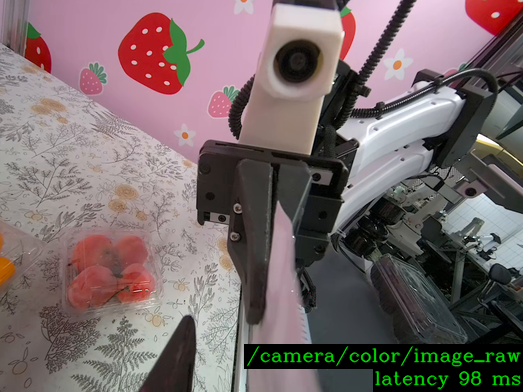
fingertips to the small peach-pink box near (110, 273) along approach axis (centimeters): 12
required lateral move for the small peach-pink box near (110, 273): left
